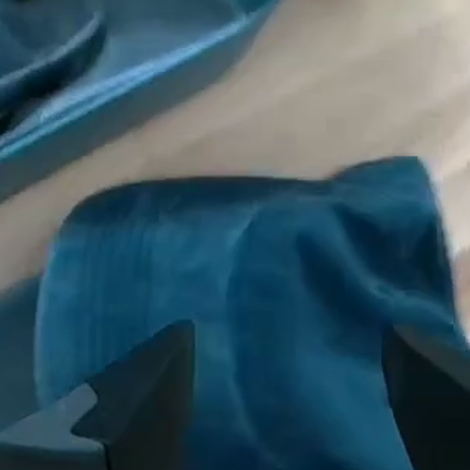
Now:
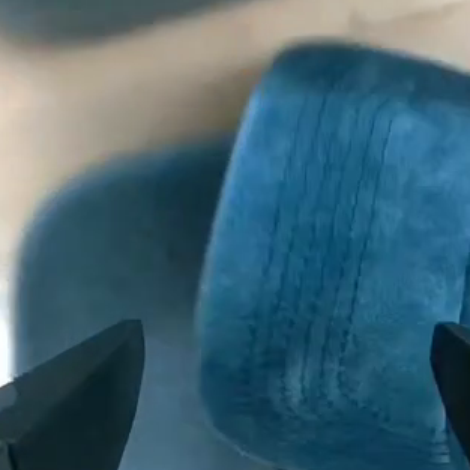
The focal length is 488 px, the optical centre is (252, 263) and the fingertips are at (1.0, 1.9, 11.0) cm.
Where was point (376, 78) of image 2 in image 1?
[146, 203]
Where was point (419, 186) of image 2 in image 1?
[182, 270]
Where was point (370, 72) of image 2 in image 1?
[142, 200]
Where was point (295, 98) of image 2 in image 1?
[83, 234]
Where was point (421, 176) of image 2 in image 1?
[182, 263]
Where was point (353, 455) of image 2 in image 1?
[201, 468]
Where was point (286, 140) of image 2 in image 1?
[77, 265]
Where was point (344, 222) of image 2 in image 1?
[128, 307]
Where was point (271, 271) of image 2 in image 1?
[81, 351]
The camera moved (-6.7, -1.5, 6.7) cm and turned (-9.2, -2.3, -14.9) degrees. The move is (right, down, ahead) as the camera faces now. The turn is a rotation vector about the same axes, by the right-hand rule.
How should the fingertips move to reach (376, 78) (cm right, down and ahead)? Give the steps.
In image 1: (146, 203)
Lens distortion: small
With the camera's turn undone = (146, 203) rotated by (9.2, 2.3, 14.9) degrees = (192, 99)
Disparity in x = 192 - 376 = -184 px
Pixels from centre = 192 - 252 = -60 px
Depth = (focal length * move right - pixels from centre * move ahead) / disparity = (488 * (-6.7) - (-60) * 6.7) / (-184) = (-3269.6 - (-402)) / (-184) = -2867.6 / (-184) = 15.6 cm
Right of the camera = (x - centre x) * depth / focal length = (376 - 252) * 15.6 / 488 = 4.0 cm
Down from the camera = (y - centre y) * depth / focal length = (78 - 263) * 15.6 / 488 = -5.9 cm
From the fingertips = (right, down, depth) - fingertips = (4.0, -5.9, 15.6) - (1.0, 1.9, 11.0) = (3.0, -7.8, 4.6) cm
Between the fingers? no
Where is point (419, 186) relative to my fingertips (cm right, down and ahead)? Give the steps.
In image 1: (182, 270)
Lens distortion: small
With the camera's turn undone = (182, 270) rotated by (9.2, 2.3, 14.9) degrees = (212, 176)
Disparity in x = 212 - 419 = -207 px
Pixels from centre = 212 - 252 = -40 px
Depth = (focal length * move right - pixels from centre * move ahead) / disparity = (488 * (-6.7) - (-40) * 6.7) / (-207) = (-3269.6 - (-268)) / (-207) = -3001.6 / (-207) = 14.5 cm
Right of the camera = (x - centre x) * depth / focal length = (419 - 252) * 14.5 / 488 = 5.0 cm
Down from the camera = (y - centre y) * depth / focal length = (186 - 263) * 14.5 / 488 = -2.3 cm
From the fingertips = (right, down, depth) - fingertips = (5.0, -2.3, 14.5) - (1.0, 1.9, 11.0) = (4.0, -4.2, 3.5) cm
Between the fingers? no
